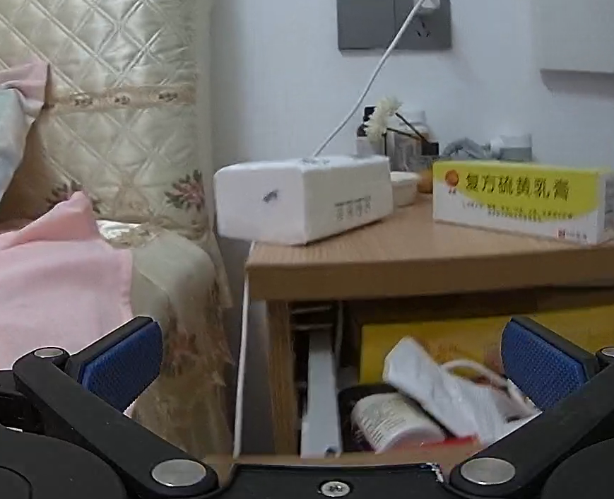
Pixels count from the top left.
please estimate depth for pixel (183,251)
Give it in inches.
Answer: Its depth is about 21.9 in.
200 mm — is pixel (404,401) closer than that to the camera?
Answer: no
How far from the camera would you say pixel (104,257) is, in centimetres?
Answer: 38.6 cm, roughly.
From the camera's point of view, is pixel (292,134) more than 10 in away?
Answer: yes
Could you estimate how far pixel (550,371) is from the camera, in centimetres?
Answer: Depth: 11.1 cm.
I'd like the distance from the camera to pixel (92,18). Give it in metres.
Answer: I'd estimate 0.586 m.
